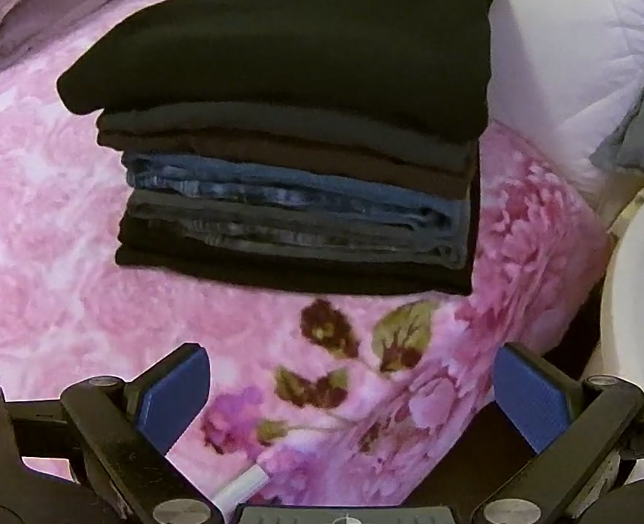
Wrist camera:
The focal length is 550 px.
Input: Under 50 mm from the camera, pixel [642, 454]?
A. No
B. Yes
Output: A
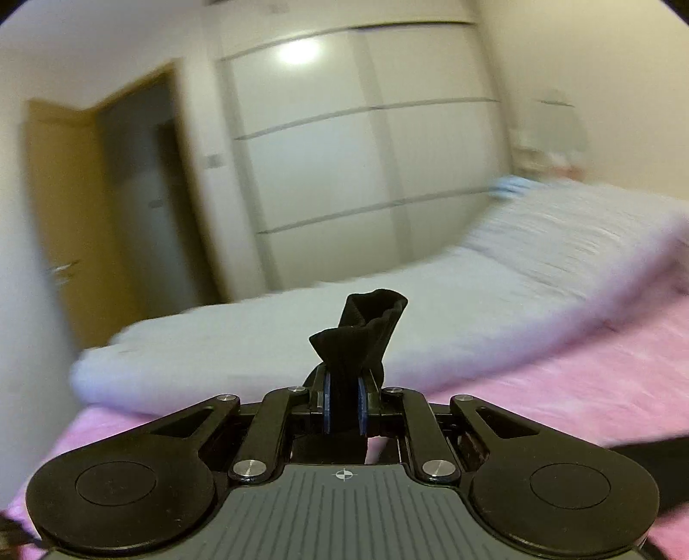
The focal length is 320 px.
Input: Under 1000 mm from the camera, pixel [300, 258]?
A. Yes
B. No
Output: B
